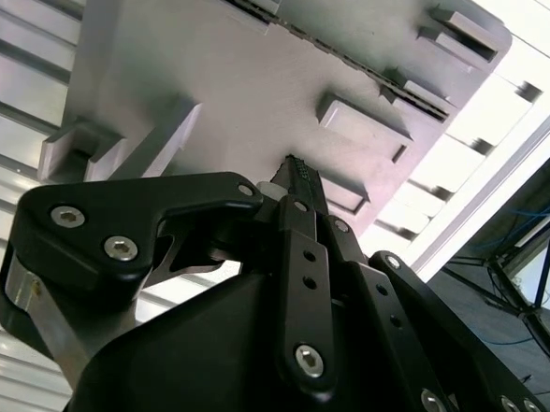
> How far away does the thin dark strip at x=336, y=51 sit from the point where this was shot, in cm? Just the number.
20.2
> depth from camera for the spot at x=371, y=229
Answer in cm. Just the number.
27.6
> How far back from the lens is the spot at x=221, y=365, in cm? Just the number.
6.5
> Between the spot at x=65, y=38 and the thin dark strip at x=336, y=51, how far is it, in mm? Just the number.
157
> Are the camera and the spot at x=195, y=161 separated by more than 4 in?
yes
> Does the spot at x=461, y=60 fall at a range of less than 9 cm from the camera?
no
